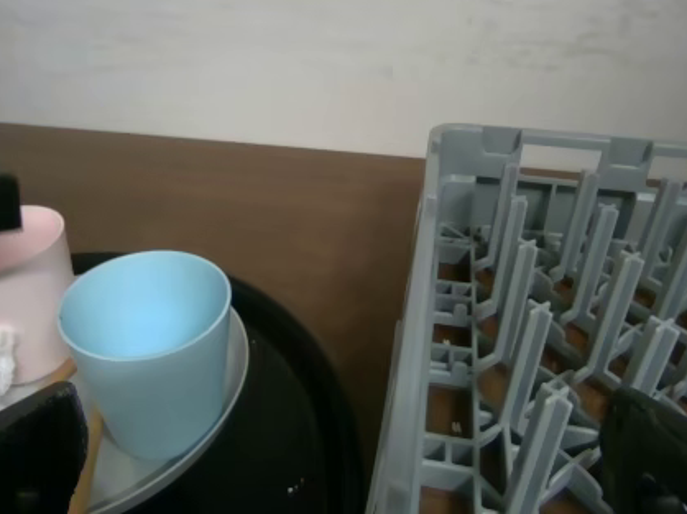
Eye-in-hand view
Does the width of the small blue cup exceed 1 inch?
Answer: Yep
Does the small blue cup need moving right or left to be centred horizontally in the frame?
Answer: Right
